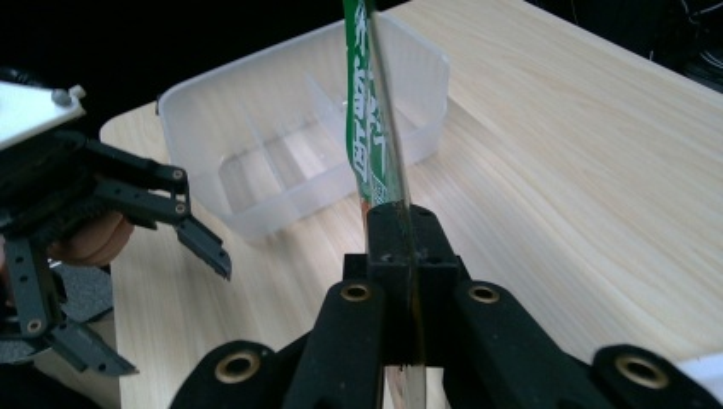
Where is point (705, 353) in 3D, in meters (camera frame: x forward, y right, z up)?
(0.235, 0.220, -0.095)

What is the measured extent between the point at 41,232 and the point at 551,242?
1.104ft

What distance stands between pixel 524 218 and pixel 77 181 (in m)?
0.315

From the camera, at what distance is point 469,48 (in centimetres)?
47.7

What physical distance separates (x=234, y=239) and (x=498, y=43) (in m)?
0.403

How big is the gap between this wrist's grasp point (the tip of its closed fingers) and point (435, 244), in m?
0.030

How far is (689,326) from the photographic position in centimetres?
24.6

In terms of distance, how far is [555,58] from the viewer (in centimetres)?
44.0

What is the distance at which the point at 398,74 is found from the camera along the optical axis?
40.1cm

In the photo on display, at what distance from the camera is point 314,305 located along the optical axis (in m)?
0.292

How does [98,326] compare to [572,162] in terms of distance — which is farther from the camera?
[98,326]

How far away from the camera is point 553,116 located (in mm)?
382

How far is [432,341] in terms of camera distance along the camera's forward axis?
7.8 centimetres

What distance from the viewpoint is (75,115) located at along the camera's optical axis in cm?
16.1

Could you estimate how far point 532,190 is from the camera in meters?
0.331

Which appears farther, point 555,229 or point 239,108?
point 239,108

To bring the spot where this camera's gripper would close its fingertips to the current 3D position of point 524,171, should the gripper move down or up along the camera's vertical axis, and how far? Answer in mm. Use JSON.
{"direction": "up", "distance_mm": 40}

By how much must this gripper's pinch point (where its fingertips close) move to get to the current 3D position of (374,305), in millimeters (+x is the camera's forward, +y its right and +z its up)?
(-46, -7, -10)

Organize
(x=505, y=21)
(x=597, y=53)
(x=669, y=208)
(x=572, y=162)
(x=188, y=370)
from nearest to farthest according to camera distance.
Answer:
(x=188, y=370) → (x=669, y=208) → (x=572, y=162) → (x=597, y=53) → (x=505, y=21)

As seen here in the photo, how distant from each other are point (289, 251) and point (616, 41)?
1428mm

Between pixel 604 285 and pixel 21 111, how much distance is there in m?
0.357

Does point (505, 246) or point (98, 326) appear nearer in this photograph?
point (505, 246)

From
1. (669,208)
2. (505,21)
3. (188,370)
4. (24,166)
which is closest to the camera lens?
(24,166)

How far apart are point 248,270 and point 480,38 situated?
413 mm

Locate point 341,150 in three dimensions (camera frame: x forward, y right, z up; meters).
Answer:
(0.393, -0.019, 0.058)

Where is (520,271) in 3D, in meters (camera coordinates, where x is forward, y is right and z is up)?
(0.286, 0.125, -0.051)

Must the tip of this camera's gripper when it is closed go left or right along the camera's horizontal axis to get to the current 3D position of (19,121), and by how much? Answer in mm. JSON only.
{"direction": "left", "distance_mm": 152}
